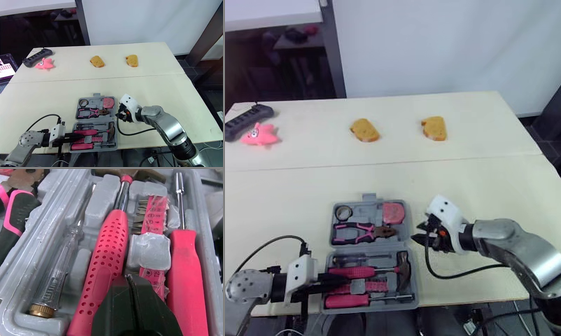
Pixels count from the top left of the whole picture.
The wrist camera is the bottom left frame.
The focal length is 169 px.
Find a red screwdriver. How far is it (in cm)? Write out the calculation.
Pixel: (184, 293)
Endpoints: (169, 269), (200, 266)
Apparent span = √((200 − 169)² + (269 − 266)²) = 31 px
Physical span ≈ 2.0 cm
Distance = focal length × physical span / apparent span = 169 × 2.0 / 31 = 10.9 cm
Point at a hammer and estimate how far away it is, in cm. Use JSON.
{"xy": [107, 262], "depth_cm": 11.1}
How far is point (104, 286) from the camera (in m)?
0.10
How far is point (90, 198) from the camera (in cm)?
14.6
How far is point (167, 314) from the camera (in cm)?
6.3
